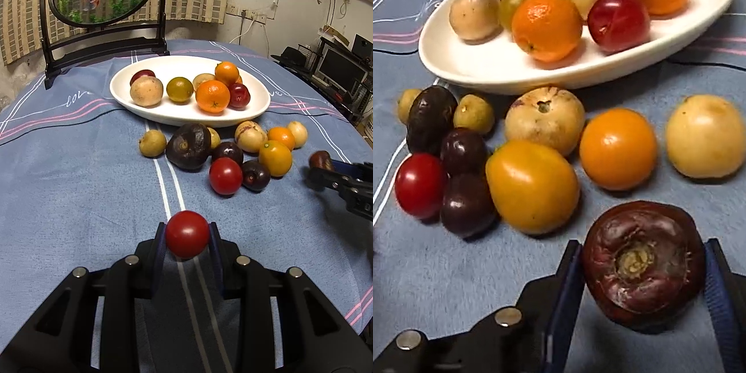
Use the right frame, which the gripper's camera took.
* **measured depth of the dark maroon wrinkled fruit at (644, 265):** 10.6 cm.
* **estimated depth of the surface at (557, 334):** 8.2 cm.
* **the surface at (637, 272) or the plate at (513, 78) in front:** The surface at (637, 272).
* **nearest pick (the surface at (575, 137), the surface at (670, 310)):** The surface at (670, 310).
* **distance camera to the surface at (433, 314):** 15.2 cm.
* **measured depth of the surface at (504, 174):** 14.5 cm.
* **the surface at (626, 12) distance from lens:** 18.5 cm.
